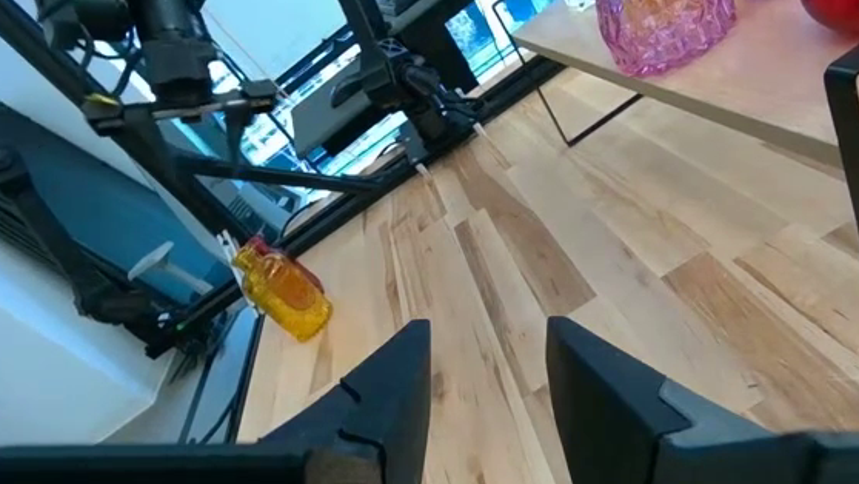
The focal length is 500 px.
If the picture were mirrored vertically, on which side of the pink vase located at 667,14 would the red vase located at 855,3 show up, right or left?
Right
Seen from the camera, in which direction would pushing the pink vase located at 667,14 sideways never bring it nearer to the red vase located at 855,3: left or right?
Left
